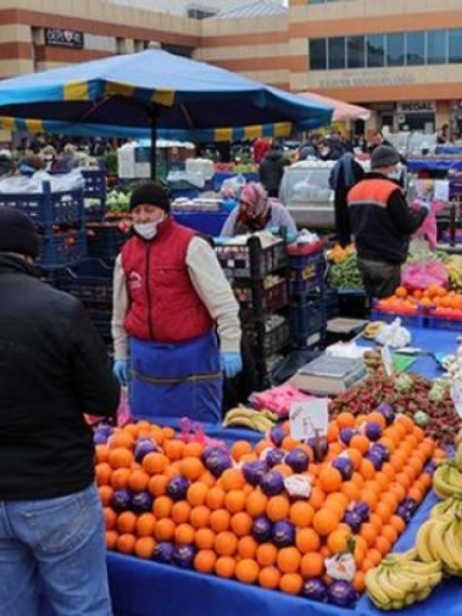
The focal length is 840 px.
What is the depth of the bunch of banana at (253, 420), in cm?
470.7
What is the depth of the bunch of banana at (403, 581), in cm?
302.7
